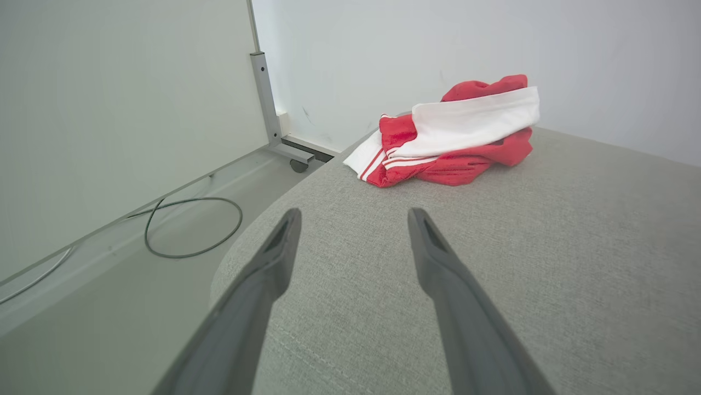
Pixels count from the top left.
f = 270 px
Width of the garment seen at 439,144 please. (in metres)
0.102
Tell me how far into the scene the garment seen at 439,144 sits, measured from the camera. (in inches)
12.4
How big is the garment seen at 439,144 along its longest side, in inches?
8.4
